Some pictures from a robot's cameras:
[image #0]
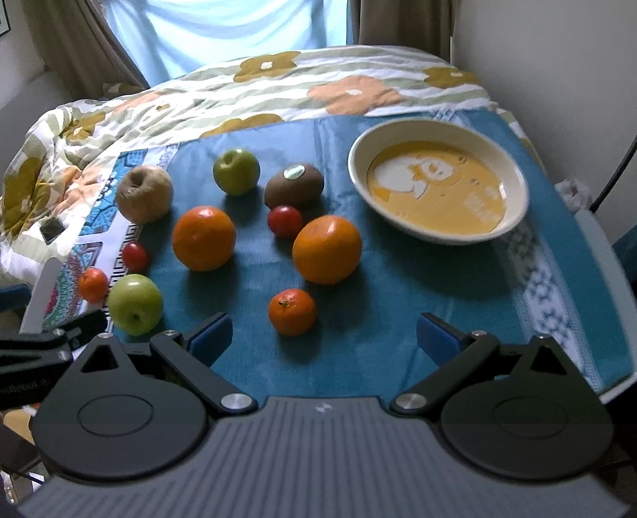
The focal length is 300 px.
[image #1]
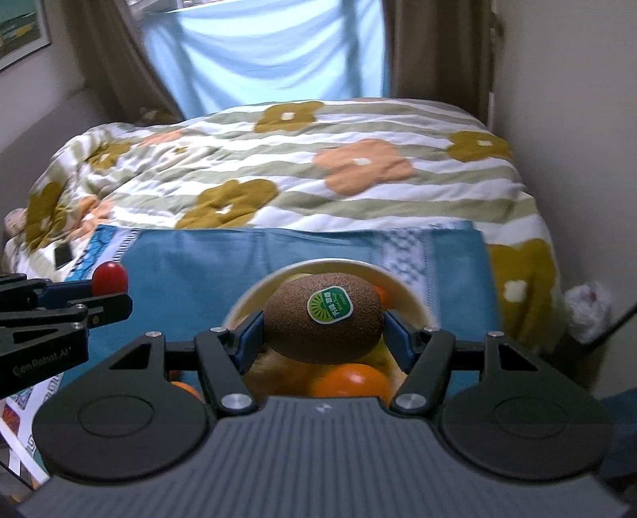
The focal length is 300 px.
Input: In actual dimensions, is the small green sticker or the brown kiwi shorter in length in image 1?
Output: the small green sticker
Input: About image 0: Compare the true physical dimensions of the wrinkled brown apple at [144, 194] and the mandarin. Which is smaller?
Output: the mandarin
